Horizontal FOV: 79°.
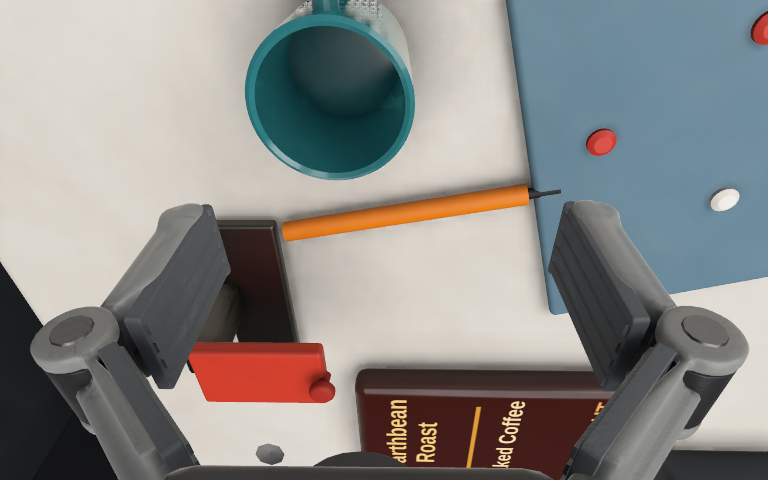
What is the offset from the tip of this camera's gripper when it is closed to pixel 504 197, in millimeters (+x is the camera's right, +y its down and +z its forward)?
(74, -25, 154)

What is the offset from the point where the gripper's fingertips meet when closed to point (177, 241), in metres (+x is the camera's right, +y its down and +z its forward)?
(-0.052, 0.002, -0.021)

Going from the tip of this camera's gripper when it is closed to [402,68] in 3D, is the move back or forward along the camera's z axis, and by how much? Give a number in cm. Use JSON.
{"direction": "forward", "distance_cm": 5.1}

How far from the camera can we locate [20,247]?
343 mm

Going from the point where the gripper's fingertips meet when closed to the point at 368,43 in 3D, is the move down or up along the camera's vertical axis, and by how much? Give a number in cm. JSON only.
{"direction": "up", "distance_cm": 10.1}

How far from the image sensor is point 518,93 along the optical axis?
10.37 inches

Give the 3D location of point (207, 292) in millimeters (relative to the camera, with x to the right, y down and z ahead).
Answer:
(-48, 14, 128)

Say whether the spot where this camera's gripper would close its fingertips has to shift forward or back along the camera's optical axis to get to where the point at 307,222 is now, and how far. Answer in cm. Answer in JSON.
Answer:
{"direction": "forward", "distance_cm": 17.3}

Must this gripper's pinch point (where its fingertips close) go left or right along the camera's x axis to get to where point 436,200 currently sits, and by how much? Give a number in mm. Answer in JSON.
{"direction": "right", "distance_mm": 33}

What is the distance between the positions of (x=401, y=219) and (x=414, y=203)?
0.013m

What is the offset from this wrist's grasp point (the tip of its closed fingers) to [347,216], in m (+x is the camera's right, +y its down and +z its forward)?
(-0.025, -0.014, 0.169)

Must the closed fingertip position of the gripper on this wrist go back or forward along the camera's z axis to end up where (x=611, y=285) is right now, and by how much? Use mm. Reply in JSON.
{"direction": "back", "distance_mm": 35}

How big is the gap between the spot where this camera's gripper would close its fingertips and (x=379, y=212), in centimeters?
16.6

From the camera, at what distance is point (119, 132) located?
285mm

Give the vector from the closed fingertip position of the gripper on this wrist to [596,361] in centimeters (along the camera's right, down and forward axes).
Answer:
(4.8, 2.9, -2.8)

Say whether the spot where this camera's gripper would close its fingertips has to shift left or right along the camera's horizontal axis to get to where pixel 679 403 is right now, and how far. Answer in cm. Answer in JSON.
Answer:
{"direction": "right", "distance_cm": 5.3}

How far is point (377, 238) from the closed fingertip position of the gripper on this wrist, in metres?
0.192

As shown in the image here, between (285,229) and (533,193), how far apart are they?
0.529 ft

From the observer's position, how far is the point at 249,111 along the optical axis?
200mm
